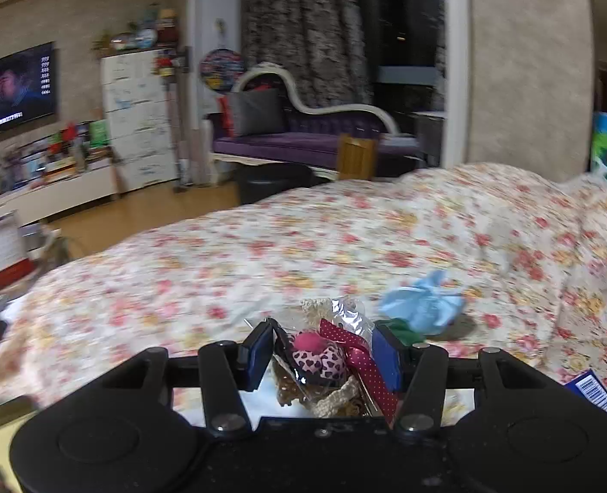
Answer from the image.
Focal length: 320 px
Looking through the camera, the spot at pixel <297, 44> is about 1.99 metres away.
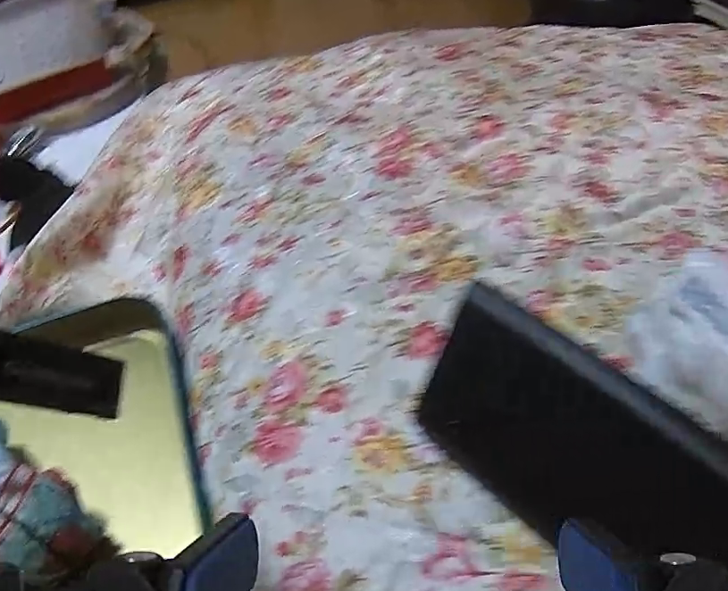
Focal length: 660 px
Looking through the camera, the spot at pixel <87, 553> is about 0.33 metres away.
